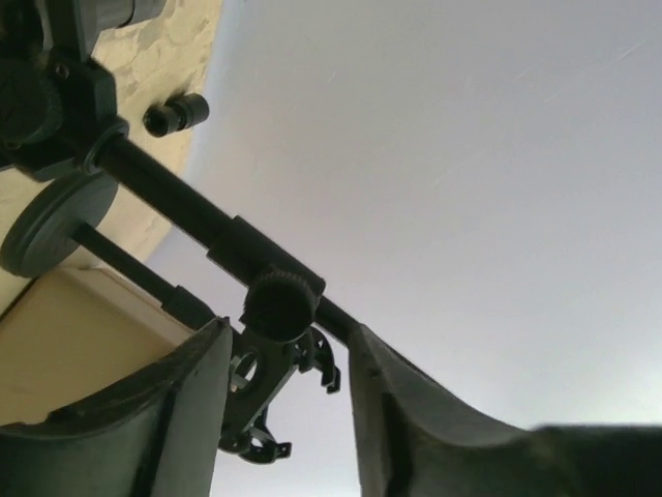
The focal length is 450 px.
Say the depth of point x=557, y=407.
65.9 cm.
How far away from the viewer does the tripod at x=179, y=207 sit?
14.7 cm.
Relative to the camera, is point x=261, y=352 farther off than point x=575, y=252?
nope
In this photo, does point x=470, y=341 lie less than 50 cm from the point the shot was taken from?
nope
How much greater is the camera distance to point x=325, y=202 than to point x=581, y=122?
by 27.9 cm
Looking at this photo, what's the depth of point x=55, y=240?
It's roughly 32.6 cm from the lens.
